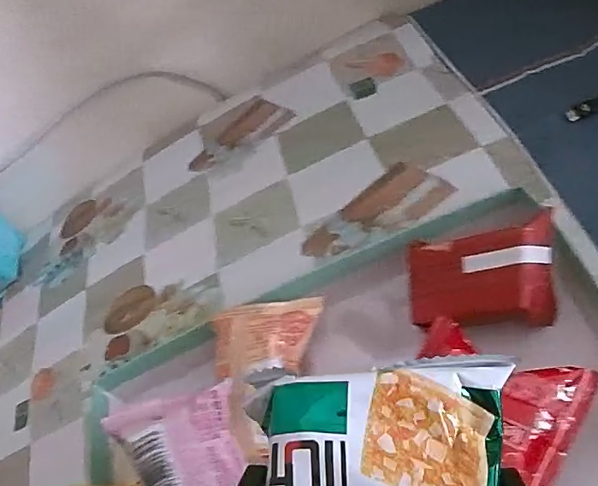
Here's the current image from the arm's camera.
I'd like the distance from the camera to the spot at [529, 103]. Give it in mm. 338 millimetres.
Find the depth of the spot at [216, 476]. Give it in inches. 7.9 inches.
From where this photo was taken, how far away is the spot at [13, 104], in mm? 450 millimetres.
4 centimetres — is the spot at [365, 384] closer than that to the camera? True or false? False.
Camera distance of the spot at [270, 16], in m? 0.467 metres.
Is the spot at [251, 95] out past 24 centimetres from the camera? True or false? True.
